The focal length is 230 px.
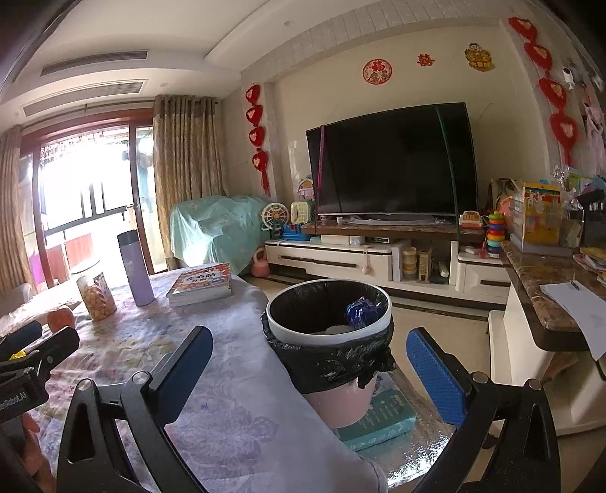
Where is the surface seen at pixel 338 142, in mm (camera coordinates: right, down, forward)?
(218, -848, 1521)

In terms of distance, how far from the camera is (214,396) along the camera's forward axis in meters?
0.209

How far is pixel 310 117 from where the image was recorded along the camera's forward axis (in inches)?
69.11

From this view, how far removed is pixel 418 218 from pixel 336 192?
2.040 feet

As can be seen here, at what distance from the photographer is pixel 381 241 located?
4.639 feet

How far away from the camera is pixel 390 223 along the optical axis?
1.361 m

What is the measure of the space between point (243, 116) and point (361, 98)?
4.455 ft

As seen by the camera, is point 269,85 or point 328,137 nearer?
point 328,137

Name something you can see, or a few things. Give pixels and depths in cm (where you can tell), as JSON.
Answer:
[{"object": "crumpled blue wrapper", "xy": [361, 311], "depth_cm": 33.9}, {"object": "trash bin", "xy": [327, 330]}]

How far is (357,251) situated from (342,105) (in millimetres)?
1191

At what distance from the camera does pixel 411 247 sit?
1.298 meters

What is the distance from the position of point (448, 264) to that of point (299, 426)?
139.8 centimetres

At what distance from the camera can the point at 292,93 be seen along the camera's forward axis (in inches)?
69.70

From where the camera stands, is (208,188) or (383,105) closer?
(383,105)

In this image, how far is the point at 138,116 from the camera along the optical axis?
5.421 ft

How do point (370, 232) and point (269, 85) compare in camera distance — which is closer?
point (370, 232)

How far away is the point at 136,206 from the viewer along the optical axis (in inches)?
74.49

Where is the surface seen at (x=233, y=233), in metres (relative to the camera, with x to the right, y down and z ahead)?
(-0.590, -0.214, 1.799)
